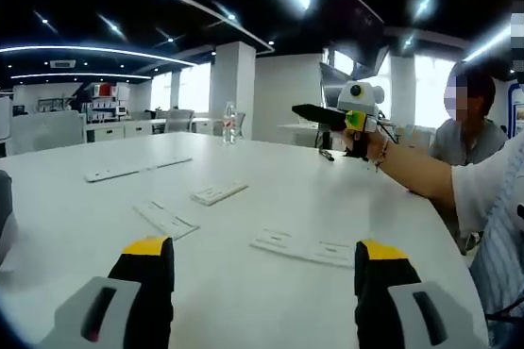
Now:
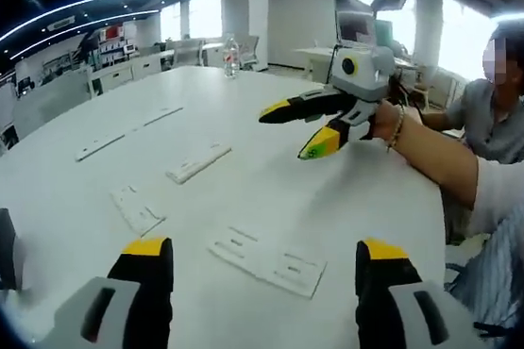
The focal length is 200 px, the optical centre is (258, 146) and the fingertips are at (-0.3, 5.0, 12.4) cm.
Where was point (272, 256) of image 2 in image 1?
[309, 244]
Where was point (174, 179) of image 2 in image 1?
[201, 202]
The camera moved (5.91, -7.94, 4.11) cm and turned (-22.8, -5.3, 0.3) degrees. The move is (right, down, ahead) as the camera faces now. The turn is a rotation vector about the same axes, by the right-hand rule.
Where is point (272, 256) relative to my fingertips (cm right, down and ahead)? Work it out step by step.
Same point in image 1: (309, 244)
Lens distortion: large, but it mostly cancels out here
With the camera's turn undone = (309, 244) rotated by (22.8, 5.3, -0.3) degrees = (323, 159)
Parallax in y = 159 − 256 = -97 px
Pixels from centre = 159 − 146 = 13 px
Depth = (focal length × move down − pixels from centre × move ahead) ÷ parallax = (200 × (-7.94) − 13 × 4.11) ÷ (-97) = (-1588 − 53.43) ÷ (-97) = -1641.43 ÷ (-97) = 16.9 cm
Right of the camera ≈ 1.3 cm
Down from the camera ≈ 10.4 cm
Offset = (right, down, depth) − fingertips = (1.3, 10.4, 16.9) − (-0.3, 5.0, 12.4) = (1.6, 5.4, 4.5) cm
Between the fingers? no
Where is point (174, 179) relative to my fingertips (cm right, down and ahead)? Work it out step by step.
Same point in image 1: (201, 202)
Lens distortion: small
With the camera's turn undone = (201, 202) rotated by (22.8, 5.3, -0.3) degrees = (222, 121)
Parallax in y = 121 − 179 = -58 px
Pixels from centre = 121 − 146 = -25 px
Depth = (focal length × move down − pixels from centre × move ahead) ÷ parallax = (200 × (-7.94) − (-25) × 4.11) ÷ (-58) = (-1588 − (-102.75)) ÷ (-58) = -1485.25 ÷ (-58) = 25.6 cm
Right of the camera ≈ -11.7 cm
Down from the camera ≈ 4.6 cm
Offset = (right, down, depth) − fingertips = (-11.7, 4.6, 25.6) − (-0.3, 5.0, 12.4) = (-11.4, -0.4, 13.2) cm
Between the fingers? no
